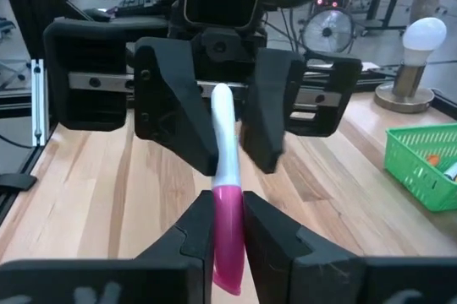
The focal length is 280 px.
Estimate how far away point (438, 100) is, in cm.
52.4
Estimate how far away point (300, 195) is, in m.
0.351
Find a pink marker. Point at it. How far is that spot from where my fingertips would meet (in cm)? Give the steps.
Where the fingertips would meet: pixel (228, 200), depth ≈ 10.9 cm
Pink marker: pixel (229, 253), depth ≈ 9.7 cm
Ahead = object depth - fingertip depth = 9.7 - 10.9 = -1.2 cm
Right of the fingertips ≈ -0.1 cm
Down from the fingertips ≈ 1.7 cm
Straight-line distance = √(ahead² + right² + down²) = √((-1.2)² + (-0.1)² + 1.7²) = 2.1 cm
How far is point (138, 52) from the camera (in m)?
0.141
